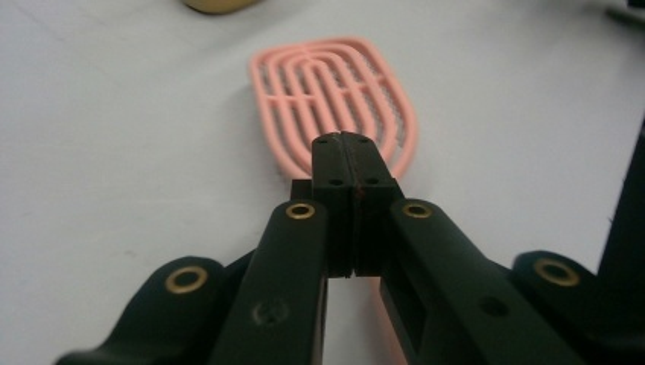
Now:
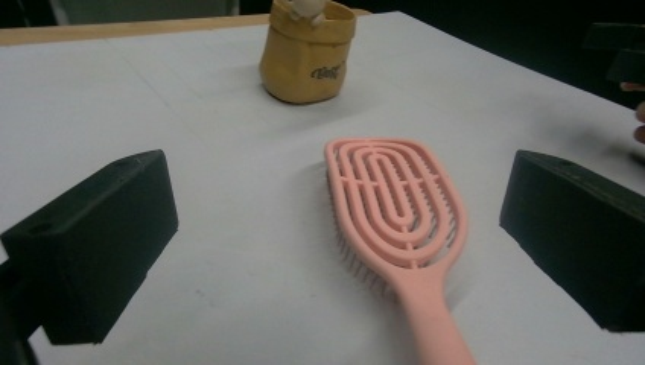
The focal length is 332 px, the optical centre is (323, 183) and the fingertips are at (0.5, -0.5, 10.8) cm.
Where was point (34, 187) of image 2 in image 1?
out of view
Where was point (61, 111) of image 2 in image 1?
out of view
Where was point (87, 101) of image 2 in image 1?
out of view
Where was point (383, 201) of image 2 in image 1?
[319, 115]
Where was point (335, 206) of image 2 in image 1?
[263, 130]
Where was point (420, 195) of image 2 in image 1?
[362, 101]
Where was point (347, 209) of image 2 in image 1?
[276, 131]
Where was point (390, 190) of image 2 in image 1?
[327, 102]
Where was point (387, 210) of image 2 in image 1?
[324, 125]
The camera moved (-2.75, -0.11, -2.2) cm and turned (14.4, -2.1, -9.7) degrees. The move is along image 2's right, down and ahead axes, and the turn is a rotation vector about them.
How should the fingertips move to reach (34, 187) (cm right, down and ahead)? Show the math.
Match in image 1: out of view, so can't triangulate
Estimated depth ≈ 18.8 cm
Right of the camera ≈ -16.6 cm
Down from the camera ≈ 0.3 cm
From the fingertips = (right, down, depth) − fingertips = (-16.6, 0.3, 18.8) − (0.5, -0.5, 10.8) = (-17.1, 0.8, 8.0) cm
Would closing now pinch that exact spot? no
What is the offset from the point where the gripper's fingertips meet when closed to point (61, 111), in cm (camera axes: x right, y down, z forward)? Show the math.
Match in image 1: out of view, so can't triangulate
Estimated depth ≈ 24.4 cm
Right of the camera ≈ -19.5 cm
Down from the camera ≈ -5.3 cm
From the fingertips = (right, down, depth) − fingertips = (-19.5, -5.3, 24.4) − (0.5, -0.5, 10.8) = (-20.0, -4.8, 13.6) cm
Would closing now pinch that exact spot? no
